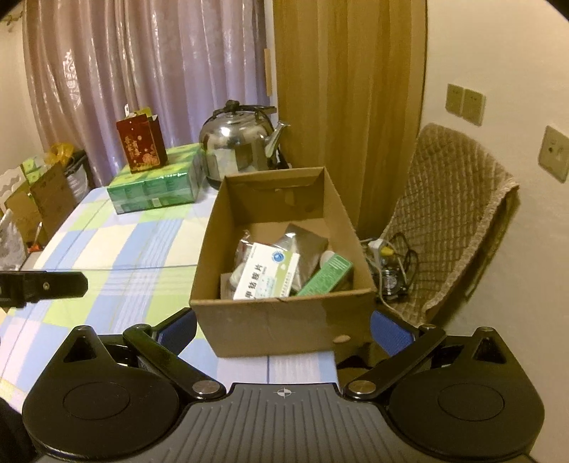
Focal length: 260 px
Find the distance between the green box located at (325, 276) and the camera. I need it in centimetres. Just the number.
35.2
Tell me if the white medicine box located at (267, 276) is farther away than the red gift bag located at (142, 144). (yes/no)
no
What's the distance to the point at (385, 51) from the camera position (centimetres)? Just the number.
62.4
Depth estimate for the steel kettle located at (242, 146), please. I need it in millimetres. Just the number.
676
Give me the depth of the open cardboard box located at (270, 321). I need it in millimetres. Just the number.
301
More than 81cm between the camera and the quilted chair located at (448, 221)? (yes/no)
no
